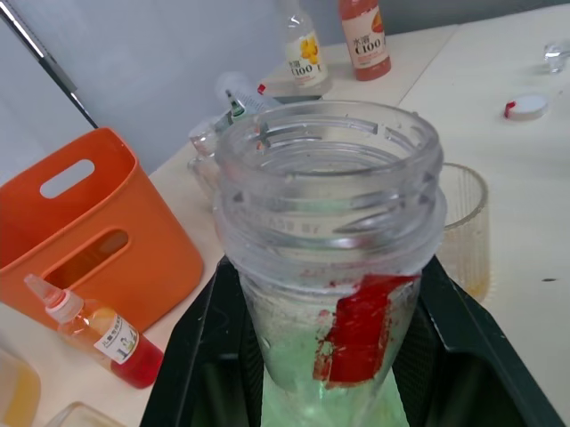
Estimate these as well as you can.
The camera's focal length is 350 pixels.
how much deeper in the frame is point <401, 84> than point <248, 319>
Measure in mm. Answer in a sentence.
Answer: Measured from the camera, point <401, 84> sits behind point <248, 319> by 486 millimeters.
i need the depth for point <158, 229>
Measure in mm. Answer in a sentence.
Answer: In this image, the depth of point <158, 229> is roughly 340 millimeters.
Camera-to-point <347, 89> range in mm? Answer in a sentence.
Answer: The distance from the camera to point <347, 89> comes out to 610 millimeters.
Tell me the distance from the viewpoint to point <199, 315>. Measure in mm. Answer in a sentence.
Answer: In camera coordinates, point <199, 315> has a depth of 63 millimeters.
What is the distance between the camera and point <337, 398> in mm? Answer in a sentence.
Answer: The image puts point <337, 398> at a depth of 68 millimeters.
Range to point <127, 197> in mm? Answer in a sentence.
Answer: The range from the camera to point <127, 197> is 309 millimeters.
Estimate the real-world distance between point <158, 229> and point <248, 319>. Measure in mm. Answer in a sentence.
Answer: distance from point <158, 229> to point <248, 319> is roughly 300 millimeters
